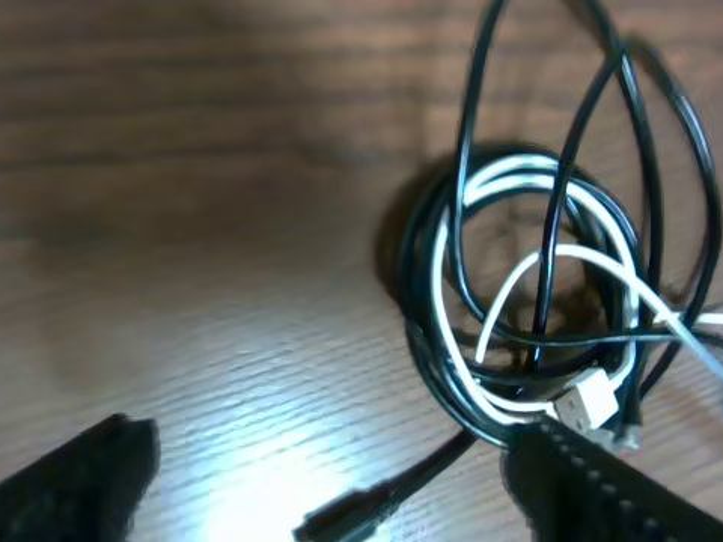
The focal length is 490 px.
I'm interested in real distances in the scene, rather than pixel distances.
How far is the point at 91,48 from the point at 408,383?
145 millimetres

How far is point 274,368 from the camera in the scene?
0.157 meters

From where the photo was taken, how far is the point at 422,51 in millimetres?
168

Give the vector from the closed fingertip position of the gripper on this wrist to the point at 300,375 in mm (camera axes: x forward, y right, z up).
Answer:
(65, -14, 0)

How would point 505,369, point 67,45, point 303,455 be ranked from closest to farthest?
point 67,45, point 303,455, point 505,369

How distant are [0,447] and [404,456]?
12.6 cm

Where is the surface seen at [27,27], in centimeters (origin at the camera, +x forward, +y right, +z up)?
(13.0, -9.3, 6.8)

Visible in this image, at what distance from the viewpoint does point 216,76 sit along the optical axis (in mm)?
147

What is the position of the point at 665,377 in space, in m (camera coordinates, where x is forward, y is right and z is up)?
(0.209, 0.126, -0.044)

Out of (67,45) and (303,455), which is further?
(303,455)

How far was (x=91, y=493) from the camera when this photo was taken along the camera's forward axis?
0.076 meters

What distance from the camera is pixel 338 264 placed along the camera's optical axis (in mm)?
162

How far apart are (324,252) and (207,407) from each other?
0.203 feet

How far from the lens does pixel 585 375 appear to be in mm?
148

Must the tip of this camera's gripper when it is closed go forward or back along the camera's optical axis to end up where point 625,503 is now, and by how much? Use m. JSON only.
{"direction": "back", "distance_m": 0.027}

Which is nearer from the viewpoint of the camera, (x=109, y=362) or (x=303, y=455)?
(x=109, y=362)

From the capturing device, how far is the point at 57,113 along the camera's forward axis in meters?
0.134

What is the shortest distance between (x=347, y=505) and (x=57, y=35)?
172mm

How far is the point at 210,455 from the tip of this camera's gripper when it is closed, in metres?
0.075

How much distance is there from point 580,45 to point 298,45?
0.355ft

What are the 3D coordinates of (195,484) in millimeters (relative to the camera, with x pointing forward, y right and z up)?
(151, -53, -67)

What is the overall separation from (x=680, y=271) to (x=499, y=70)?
0.114 meters

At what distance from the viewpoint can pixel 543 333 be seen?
0.173 m

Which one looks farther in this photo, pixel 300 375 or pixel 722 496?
pixel 722 496

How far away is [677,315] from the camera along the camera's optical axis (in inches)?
8.12

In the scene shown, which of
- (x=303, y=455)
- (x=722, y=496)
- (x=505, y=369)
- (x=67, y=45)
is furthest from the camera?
(x=722, y=496)

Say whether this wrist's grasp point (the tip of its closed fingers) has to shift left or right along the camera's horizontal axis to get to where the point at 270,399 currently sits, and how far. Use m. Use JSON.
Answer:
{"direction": "left", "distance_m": 0.023}
